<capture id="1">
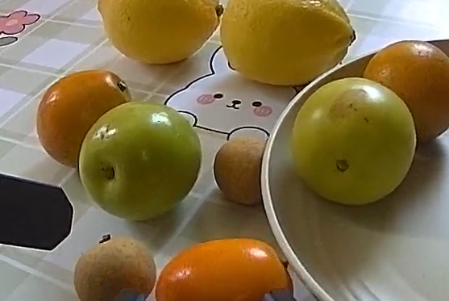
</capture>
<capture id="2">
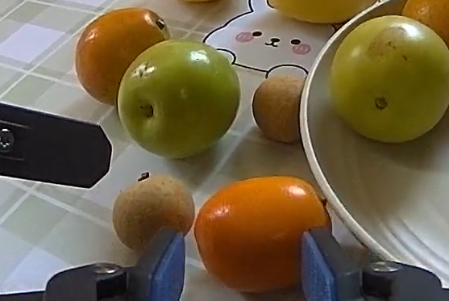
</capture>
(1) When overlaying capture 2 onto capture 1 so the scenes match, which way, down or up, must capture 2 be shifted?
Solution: down
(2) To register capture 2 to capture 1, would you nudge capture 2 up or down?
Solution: down
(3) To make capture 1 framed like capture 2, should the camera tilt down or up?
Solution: down
